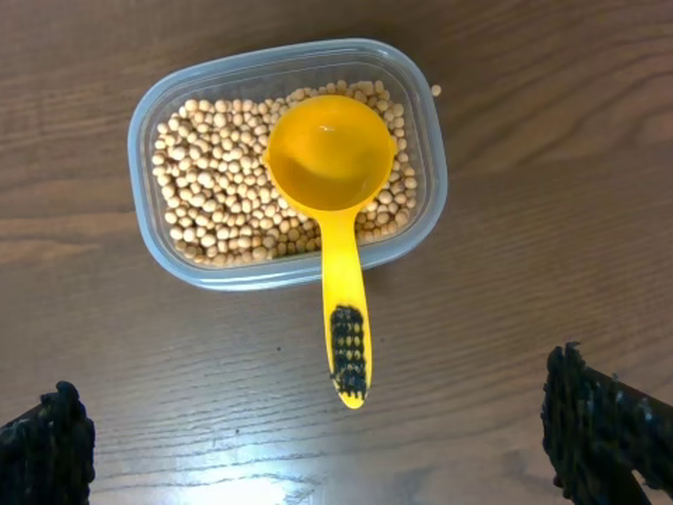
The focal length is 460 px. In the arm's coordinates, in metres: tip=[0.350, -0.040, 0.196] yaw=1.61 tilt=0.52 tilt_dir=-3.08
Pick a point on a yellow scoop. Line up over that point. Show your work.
Yellow scoop: at (330, 147)
Where the gripper would land: (304, 332)
Error right in the image ≈ 0.014 m
Error up in the image ≈ 0.105 m
Image right, in the arm's axes = (cos(yaw), sin(yaw)) = (cos(1.61), sin(1.61)) = (-0.039, 0.999)
Image up, in the arm's axes = (-sin(yaw), cos(yaw)) = (-0.999, -0.039)
Move = error right × image right + error up × image up = 0.014 × (-0.039, 0.999) + 0.105 × (-0.999, -0.039) = (-0.105, 0.010) m
Goal = tip + move = (0.350, -0.040) + (-0.105, 0.010) = (0.245, -0.030) m
Length of the move = √((-0.105)² + 0.010²) = 0.105 m
Lined up already (within 0.02 m)? 0.105 ≥ 0.02, so no
